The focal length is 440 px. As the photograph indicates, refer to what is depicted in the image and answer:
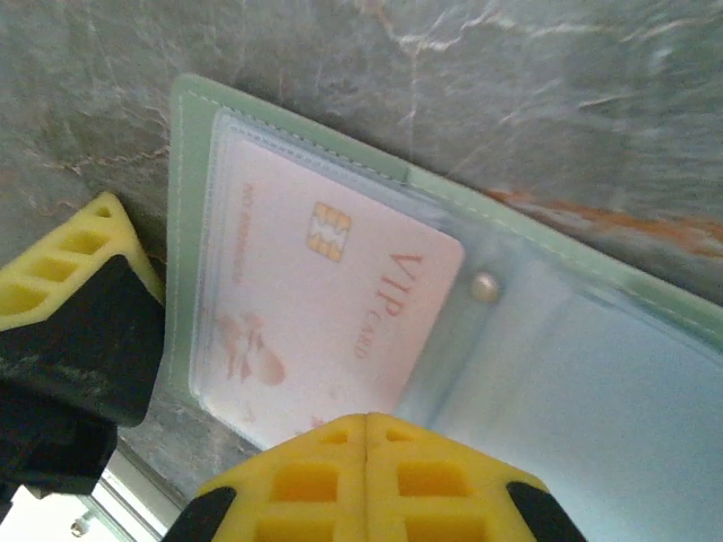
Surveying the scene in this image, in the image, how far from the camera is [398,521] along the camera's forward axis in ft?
0.183

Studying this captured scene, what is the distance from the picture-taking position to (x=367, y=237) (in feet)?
0.311

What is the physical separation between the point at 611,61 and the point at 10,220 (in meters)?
0.221

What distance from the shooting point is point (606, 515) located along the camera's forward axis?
9.3 cm

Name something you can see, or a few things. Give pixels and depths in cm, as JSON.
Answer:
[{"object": "pale pink credit card", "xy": [305, 305], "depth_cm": 11.0}, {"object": "card holder", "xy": [588, 373], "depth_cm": 8.4}, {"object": "snap stud", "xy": [486, 287], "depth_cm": 8.8}]

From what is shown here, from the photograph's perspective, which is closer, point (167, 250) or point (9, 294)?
point (9, 294)

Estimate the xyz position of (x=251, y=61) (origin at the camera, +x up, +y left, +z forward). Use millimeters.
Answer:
(46, 26, 99)

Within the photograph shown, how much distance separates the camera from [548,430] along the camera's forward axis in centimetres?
9.2

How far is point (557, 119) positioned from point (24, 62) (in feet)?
0.534

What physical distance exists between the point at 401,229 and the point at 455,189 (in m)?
0.014

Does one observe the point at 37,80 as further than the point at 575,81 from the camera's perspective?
Yes

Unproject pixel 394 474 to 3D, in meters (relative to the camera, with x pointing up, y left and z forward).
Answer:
(-0.032, -0.004, 0.067)

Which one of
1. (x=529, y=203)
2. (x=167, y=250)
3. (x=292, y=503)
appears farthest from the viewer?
(x=167, y=250)

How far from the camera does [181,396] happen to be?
16.3 cm

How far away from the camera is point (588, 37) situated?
0.067 m

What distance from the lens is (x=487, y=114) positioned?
7.8 centimetres

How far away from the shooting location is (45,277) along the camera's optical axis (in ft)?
0.362

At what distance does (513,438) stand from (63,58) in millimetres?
162
